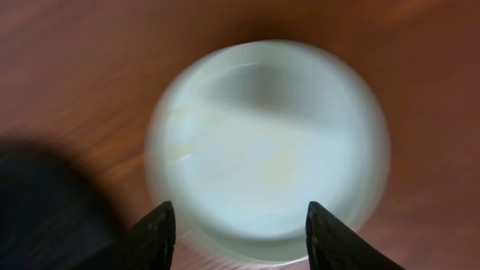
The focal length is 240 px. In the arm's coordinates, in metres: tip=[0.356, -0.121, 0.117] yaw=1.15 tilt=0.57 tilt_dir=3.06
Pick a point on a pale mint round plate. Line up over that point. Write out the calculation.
Pale mint round plate: pixel (267, 146)
Going straight down, the gripper lands at: (268, 187)
Gap right in the image ≈ 0.000 m
Gap up in the image ≈ 0.036 m
Image right, in the arm's axes = (cos(yaw), sin(yaw)) = (cos(1.15), sin(1.15)) = (0.408, 0.913)
Image up, in the arm's axes = (-sin(yaw), cos(yaw)) = (-0.913, 0.408)
Move = gap right × image right + gap up × image up = 0.000 × (0.408, 0.913) + 0.036 × (-0.913, 0.408) = (-0.033, 0.015) m
New position = tip + move = (0.356, -0.121) + (-0.033, 0.015) = (0.323, -0.106) m
Length of the move = √((-0.033)² + 0.015²) = 0.036 m
Lined up before the move (within 0.02 m)? 0.036 ≥ 0.02, so no
